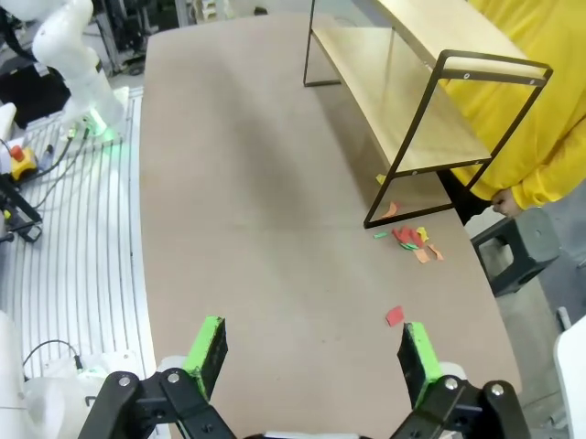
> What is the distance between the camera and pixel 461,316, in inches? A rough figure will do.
Close to 18 inches.
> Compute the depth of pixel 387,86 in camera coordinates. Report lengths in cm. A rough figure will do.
I'd estimate 48 centimetres.
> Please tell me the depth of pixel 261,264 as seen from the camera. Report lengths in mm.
It's about 539 millimetres away.
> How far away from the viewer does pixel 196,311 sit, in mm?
I'd estimate 515 millimetres.
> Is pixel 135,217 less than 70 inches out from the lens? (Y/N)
Y
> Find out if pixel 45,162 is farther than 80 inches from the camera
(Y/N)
N
